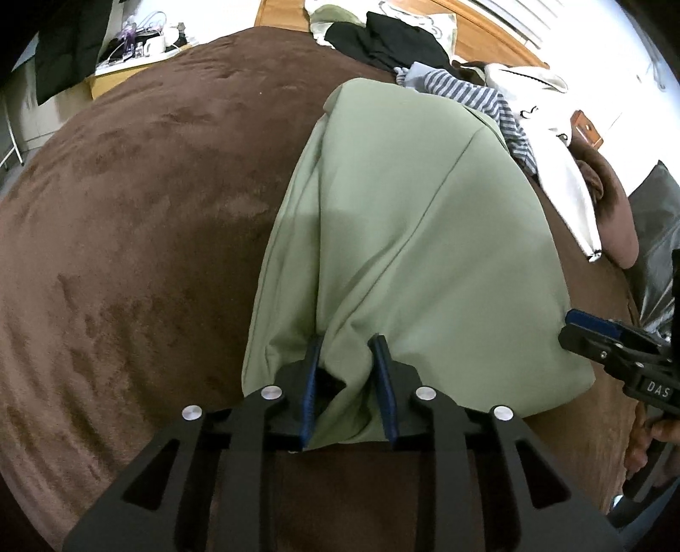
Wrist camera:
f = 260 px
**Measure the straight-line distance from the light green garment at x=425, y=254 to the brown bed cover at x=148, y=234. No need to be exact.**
16 cm

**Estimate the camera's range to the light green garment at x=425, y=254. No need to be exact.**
13 cm

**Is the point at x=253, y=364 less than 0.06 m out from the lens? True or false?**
false

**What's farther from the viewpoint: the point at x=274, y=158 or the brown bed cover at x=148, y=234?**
the point at x=274, y=158

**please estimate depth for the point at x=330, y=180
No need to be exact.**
13 cm

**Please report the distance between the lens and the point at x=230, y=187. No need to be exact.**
17 cm

